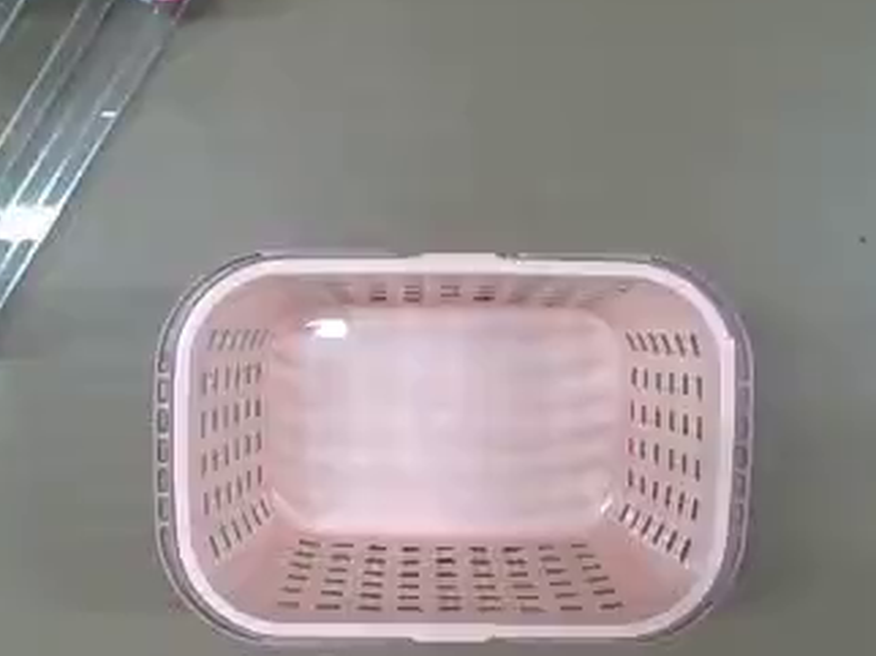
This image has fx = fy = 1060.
For the pink lattice basket near (x=455, y=592), the width is 19.9 centimetres.
From the viewpoint of this photo, the pink lattice basket near (x=455, y=592) is 60.9 centimetres away.
In real life, the pink lattice basket near (x=455, y=592) is about 30.1 centimetres long.
